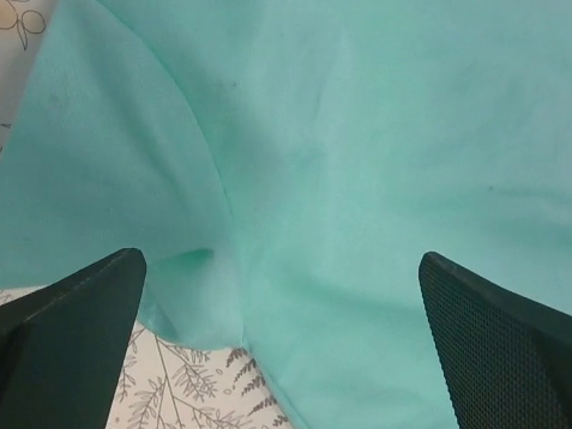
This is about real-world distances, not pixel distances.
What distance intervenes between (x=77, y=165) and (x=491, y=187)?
0.798ft

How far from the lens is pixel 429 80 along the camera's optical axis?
253mm

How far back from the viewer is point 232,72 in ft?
0.690

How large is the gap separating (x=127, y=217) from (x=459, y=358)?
5.77 inches

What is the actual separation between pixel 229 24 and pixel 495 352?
0.168 m

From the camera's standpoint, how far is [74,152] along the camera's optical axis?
0.190 metres

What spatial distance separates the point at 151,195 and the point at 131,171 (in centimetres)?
1.3

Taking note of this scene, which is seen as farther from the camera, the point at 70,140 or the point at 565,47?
the point at 565,47

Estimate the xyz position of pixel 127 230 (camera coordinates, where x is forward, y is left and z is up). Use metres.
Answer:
(0.206, 0.070, -0.007)

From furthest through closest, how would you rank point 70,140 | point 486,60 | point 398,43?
1. point 486,60
2. point 398,43
3. point 70,140

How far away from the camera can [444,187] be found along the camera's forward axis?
285 millimetres

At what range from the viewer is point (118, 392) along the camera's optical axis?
24.8 cm

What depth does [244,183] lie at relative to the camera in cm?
23.3

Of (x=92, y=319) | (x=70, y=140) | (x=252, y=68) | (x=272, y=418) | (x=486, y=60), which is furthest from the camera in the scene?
(x=272, y=418)

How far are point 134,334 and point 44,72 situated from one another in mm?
132

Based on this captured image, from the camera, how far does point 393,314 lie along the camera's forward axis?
0.308 m

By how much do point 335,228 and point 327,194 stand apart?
2.1 centimetres

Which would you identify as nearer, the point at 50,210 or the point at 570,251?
the point at 50,210

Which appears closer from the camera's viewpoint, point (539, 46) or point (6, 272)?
point (6, 272)

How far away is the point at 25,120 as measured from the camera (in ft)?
0.594

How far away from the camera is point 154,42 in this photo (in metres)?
0.193

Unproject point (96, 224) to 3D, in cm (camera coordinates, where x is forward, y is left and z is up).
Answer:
(20.2, 8.2, -0.4)

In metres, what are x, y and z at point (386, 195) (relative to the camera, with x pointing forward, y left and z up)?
(0.270, -0.058, 0.011)
